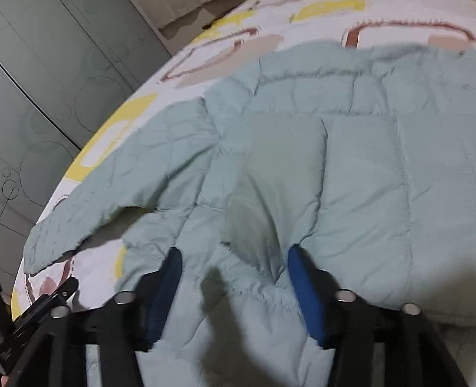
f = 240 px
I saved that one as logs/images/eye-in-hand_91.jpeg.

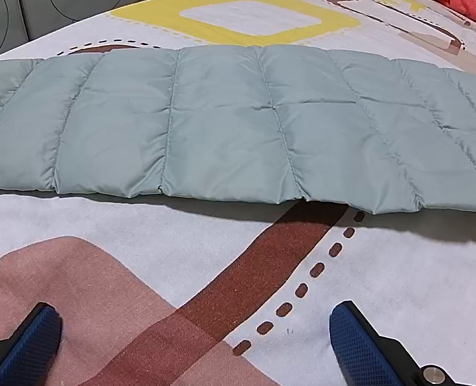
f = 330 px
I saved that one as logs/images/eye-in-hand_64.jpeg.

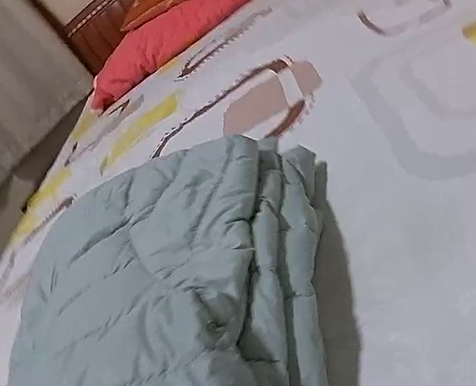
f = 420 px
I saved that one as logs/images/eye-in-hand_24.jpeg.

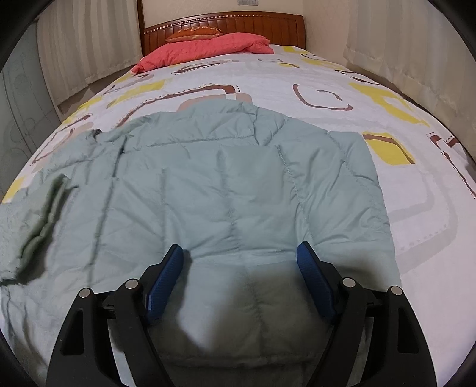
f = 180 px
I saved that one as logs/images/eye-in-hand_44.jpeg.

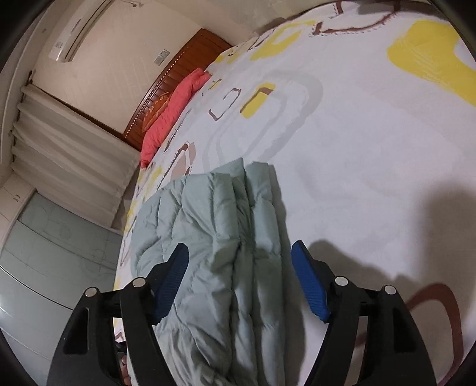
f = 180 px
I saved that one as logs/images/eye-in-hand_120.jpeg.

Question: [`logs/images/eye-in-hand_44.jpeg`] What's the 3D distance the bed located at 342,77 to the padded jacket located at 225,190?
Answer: 65.2 cm

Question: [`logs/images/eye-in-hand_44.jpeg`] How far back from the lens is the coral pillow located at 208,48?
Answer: 79.8 cm

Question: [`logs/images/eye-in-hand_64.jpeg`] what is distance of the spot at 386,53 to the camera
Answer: 29.2 cm

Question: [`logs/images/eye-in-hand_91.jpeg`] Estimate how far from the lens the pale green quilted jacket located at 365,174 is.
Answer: 13.2 cm

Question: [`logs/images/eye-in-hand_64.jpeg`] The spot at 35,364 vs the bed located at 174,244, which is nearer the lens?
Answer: the spot at 35,364

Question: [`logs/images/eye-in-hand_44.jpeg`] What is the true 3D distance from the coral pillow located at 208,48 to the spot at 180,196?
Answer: 112.7 cm

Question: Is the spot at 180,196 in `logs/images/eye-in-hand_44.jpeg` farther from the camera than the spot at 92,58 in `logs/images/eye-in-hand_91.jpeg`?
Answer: no

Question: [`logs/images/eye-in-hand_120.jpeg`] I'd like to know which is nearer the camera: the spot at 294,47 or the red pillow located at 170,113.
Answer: the spot at 294,47

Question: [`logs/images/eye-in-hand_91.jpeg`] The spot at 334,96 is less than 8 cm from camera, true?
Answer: no

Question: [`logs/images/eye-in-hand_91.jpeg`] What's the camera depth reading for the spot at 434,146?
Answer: 11.8 cm

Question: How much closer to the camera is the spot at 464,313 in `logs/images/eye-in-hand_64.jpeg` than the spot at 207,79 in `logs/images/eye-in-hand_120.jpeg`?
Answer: 93.0 cm

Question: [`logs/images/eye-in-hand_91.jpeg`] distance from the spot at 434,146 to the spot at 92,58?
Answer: 226.0 cm

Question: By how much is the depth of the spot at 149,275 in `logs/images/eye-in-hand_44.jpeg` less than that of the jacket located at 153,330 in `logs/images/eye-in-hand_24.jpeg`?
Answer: 9.2 cm

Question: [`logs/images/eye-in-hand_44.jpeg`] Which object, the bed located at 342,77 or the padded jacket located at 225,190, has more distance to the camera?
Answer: the bed

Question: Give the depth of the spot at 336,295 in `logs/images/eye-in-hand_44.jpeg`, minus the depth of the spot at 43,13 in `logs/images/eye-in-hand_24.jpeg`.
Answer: -166.6 cm

